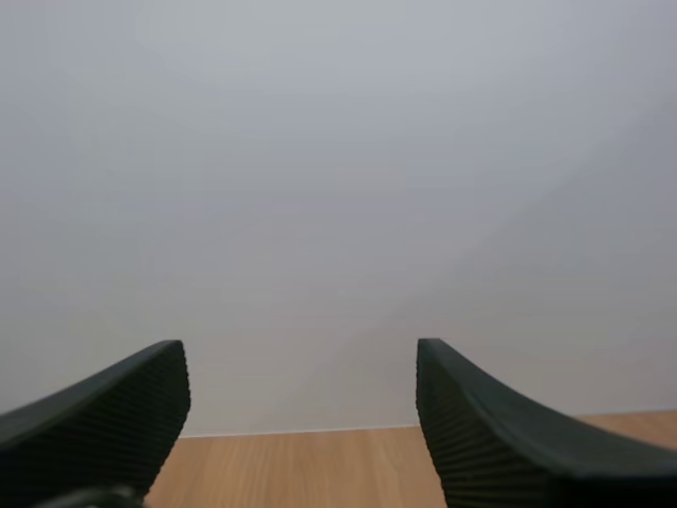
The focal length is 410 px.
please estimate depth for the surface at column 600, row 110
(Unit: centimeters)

Approx. 45 cm.

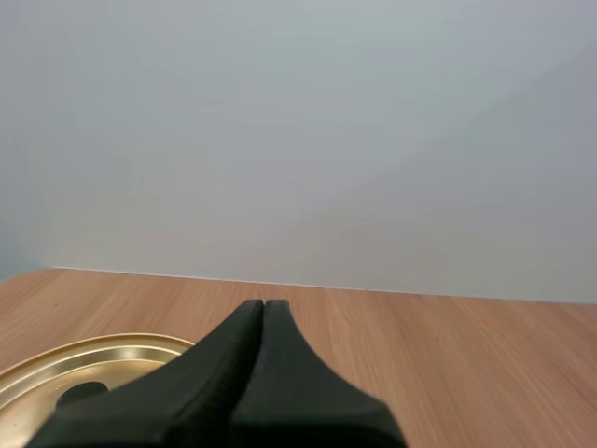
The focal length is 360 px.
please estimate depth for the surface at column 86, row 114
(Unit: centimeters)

Approx. 42 cm.

